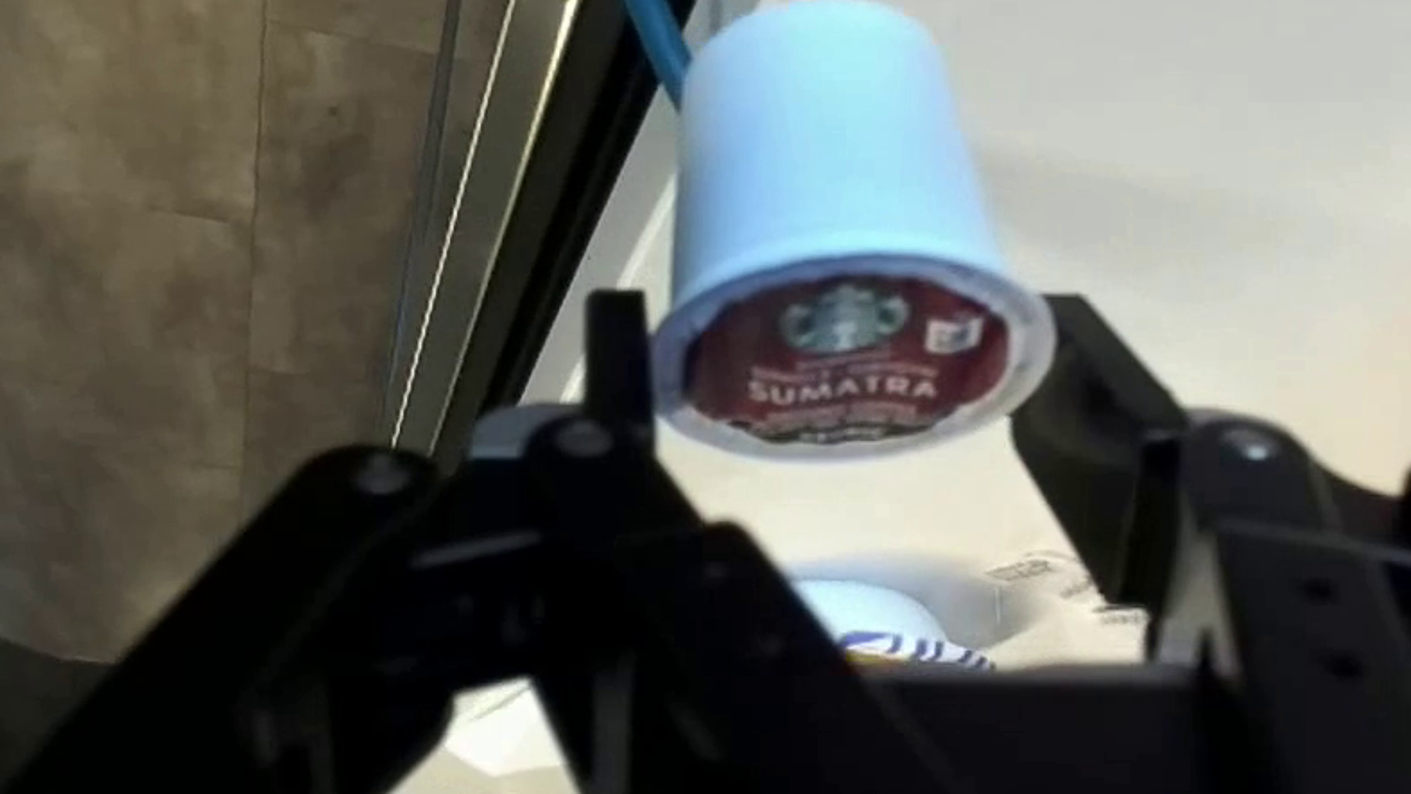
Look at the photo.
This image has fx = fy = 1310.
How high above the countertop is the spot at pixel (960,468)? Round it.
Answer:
It's 0 cm up.
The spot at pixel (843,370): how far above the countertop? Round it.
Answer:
It's 11 cm up.
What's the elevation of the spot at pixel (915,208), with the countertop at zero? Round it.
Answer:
It's 11 cm up.
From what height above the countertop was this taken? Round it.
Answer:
It's 19 cm up.
